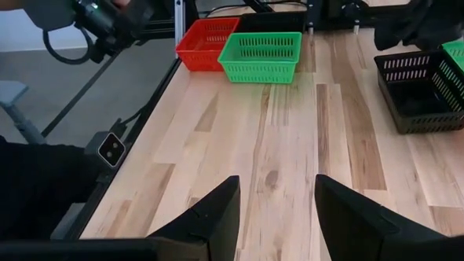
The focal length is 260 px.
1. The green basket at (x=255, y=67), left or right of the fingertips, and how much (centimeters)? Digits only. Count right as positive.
-1.3
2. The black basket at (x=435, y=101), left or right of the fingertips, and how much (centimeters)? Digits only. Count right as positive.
28.8
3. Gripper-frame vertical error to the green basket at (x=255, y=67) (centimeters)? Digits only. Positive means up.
1.9
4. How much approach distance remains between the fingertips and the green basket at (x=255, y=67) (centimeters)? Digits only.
40.1
